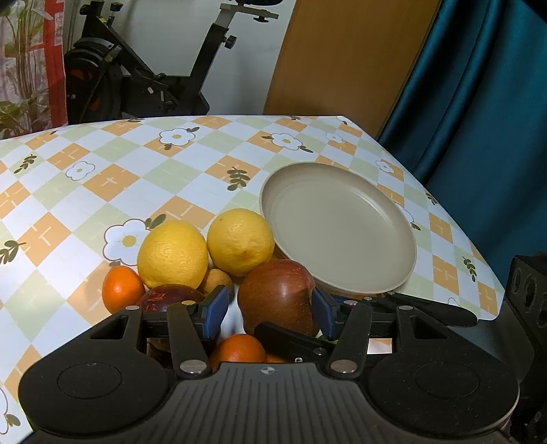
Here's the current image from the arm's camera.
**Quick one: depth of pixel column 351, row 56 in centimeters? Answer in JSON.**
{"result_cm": 47.7}

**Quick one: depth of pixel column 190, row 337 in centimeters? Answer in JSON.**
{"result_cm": 7.5}

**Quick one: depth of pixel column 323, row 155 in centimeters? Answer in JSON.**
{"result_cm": 41.9}

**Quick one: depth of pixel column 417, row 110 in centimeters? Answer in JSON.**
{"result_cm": 54.0}

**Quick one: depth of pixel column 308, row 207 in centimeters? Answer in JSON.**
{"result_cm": 30.5}

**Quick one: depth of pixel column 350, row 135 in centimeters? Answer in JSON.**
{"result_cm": 52.6}

